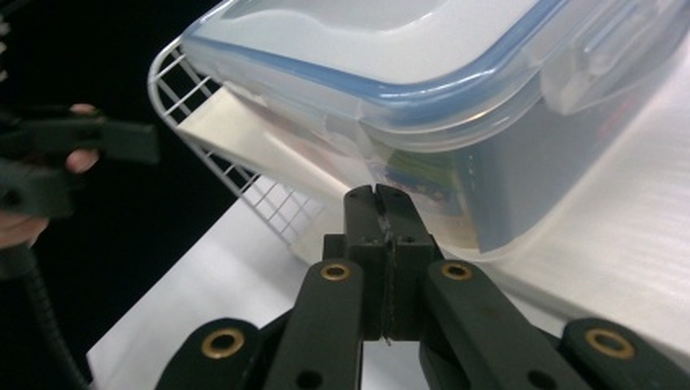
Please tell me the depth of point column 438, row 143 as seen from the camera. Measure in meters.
0.078 m.

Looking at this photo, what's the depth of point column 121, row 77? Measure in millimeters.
About 858 mm from the camera.

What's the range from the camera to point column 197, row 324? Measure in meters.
0.421 m or so.

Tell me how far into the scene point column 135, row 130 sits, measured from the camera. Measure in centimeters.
The depth is 22.8 cm.

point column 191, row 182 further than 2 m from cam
no

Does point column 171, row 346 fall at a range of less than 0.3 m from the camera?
no

